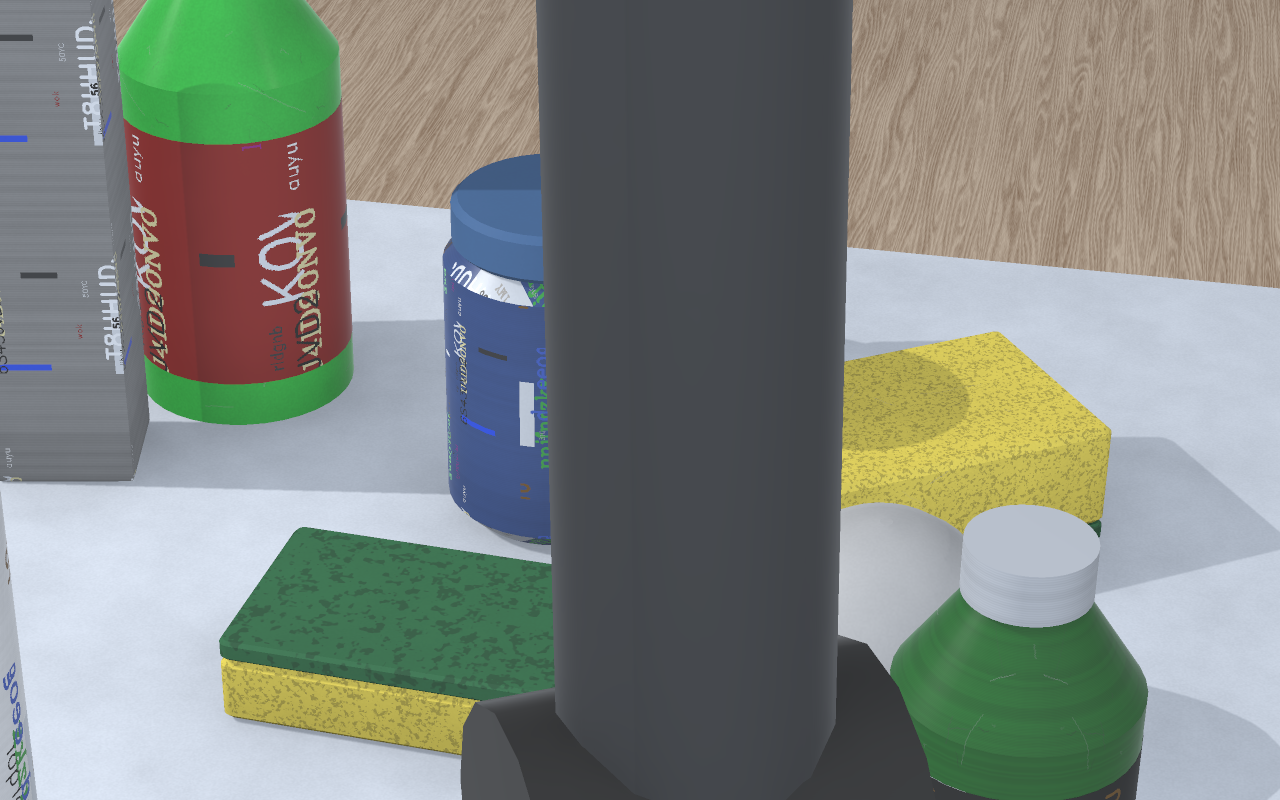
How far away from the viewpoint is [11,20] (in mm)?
792

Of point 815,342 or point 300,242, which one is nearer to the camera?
point 815,342

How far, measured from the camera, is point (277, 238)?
0.871 meters

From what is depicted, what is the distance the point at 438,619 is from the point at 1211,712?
0.702 feet

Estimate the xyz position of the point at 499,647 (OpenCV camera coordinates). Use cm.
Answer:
(-3.8, 6.6, 74.6)

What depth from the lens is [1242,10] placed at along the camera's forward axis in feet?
9.573

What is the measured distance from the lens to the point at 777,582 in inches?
16.59

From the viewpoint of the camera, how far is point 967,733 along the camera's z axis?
2.001ft

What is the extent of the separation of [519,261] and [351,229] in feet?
0.815

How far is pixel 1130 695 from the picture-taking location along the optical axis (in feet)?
2.031

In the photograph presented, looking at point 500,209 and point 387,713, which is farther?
point 500,209

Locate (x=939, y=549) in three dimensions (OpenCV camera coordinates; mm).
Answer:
(78, 39, 721)

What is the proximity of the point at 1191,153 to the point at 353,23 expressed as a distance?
86.4cm

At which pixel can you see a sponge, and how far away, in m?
(386, 638), 0.749 m

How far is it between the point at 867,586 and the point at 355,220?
37.8 centimetres

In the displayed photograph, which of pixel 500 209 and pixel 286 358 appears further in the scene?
pixel 286 358

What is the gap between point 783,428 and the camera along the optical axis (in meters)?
0.410

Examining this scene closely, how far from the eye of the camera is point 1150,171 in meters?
2.563
